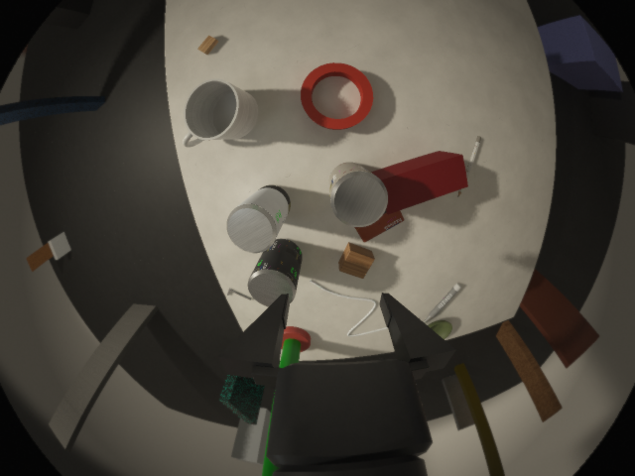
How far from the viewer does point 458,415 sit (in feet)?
4.623

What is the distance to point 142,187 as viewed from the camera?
3.530ft

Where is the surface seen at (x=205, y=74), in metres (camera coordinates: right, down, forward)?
(-0.193, -0.283, 0.266)

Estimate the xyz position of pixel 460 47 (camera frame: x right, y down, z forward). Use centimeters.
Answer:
(25.8, -34.4, 21.9)

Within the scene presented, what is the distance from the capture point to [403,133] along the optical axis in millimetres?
305

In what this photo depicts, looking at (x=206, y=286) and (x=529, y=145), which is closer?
(x=529, y=145)

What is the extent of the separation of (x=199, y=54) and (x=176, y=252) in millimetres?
1343

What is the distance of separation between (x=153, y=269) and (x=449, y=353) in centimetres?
185.9

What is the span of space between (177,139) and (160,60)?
3.844 feet

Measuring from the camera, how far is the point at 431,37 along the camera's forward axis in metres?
0.221

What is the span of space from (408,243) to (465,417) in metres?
2.548

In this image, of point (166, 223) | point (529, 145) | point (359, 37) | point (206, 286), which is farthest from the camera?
point (206, 286)

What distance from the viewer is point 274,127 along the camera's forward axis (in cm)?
31.1

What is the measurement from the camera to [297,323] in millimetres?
488

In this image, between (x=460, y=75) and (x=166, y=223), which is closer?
(x=460, y=75)

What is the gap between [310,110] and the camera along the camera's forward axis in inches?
10.94

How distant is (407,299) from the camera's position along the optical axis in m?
0.448
